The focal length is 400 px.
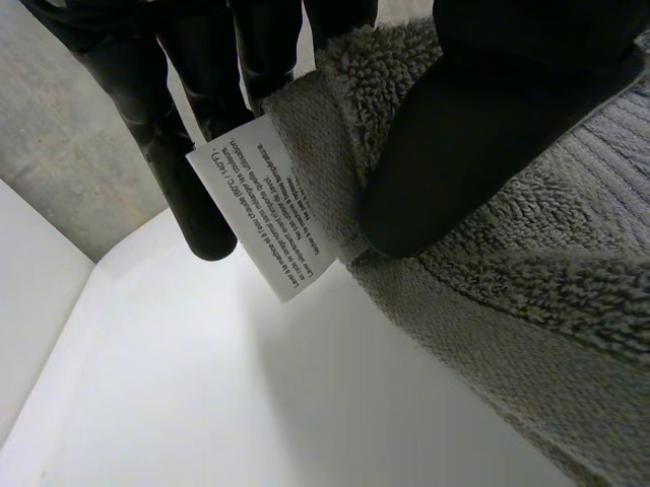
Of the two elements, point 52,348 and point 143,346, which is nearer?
point 143,346

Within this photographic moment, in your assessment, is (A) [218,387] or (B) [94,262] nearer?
(A) [218,387]

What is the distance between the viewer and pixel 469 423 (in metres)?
0.12

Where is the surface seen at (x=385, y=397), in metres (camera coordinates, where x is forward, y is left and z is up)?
(0.138, -0.021, -0.052)

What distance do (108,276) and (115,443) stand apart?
0.968 ft

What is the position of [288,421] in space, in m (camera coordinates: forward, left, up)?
(0.153, 0.014, -0.068)

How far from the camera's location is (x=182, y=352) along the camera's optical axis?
0.776 ft

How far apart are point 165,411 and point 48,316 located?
28.8 cm

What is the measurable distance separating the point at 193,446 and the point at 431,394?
0.11 meters

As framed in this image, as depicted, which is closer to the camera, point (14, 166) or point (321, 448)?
point (321, 448)

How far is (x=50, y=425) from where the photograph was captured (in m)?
0.26

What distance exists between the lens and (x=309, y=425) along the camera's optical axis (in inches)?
5.77

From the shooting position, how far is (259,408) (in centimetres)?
16.7

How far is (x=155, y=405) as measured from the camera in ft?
0.69

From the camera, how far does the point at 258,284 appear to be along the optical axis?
246mm

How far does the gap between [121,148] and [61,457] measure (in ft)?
1.30

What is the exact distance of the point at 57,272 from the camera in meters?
0.47
